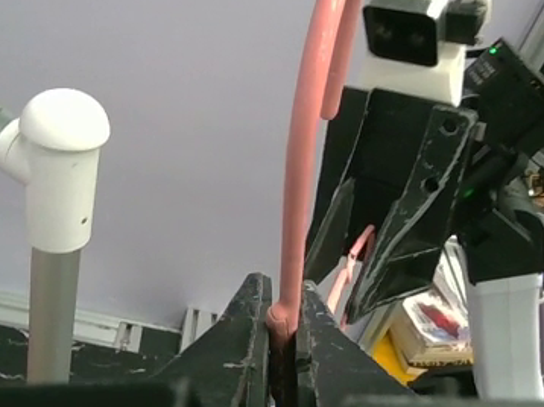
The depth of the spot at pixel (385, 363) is 3.5 inches.
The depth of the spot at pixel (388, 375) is 3.4 inches.
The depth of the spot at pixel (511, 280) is 17.2 inches.
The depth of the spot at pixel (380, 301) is 12.1 inches.
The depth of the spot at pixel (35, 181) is 8.9 inches.
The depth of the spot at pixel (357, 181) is 12.9 inches.
